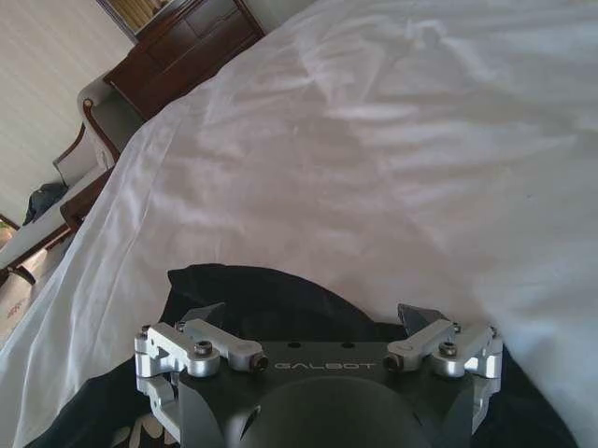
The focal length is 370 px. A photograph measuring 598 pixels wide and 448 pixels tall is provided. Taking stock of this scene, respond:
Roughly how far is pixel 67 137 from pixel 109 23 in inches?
43.87

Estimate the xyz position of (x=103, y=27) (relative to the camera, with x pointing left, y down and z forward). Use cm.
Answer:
(152.7, -158.6, 288.0)

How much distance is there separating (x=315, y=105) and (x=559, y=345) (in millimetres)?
472

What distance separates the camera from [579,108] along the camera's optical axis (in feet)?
0.888

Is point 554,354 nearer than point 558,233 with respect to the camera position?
Yes

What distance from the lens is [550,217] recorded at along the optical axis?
223 mm

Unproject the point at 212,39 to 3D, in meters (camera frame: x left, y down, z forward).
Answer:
(0.593, -1.341, 2.604)

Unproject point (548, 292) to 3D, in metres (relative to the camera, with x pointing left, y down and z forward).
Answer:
(-0.137, 0.036, 0.197)

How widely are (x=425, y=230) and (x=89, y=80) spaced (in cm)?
359.4

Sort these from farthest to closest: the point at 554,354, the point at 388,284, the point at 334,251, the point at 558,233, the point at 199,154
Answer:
the point at 199,154 → the point at 334,251 → the point at 388,284 → the point at 558,233 → the point at 554,354

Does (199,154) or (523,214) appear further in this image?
(199,154)

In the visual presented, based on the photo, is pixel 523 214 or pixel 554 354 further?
pixel 523 214

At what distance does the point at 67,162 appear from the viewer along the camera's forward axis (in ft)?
11.187

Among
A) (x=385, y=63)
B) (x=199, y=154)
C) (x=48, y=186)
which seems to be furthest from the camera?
(x=48, y=186)

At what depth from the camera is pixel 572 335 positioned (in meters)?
0.178

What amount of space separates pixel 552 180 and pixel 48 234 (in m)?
3.640

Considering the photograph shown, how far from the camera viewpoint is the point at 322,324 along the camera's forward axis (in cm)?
26.1

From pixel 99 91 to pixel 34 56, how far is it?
2.937 feet

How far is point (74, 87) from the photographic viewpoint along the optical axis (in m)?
3.112

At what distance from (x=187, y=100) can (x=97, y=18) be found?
2310 millimetres

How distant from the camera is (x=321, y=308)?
0.869 ft

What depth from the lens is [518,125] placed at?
296mm

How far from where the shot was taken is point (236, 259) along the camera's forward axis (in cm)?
41.4
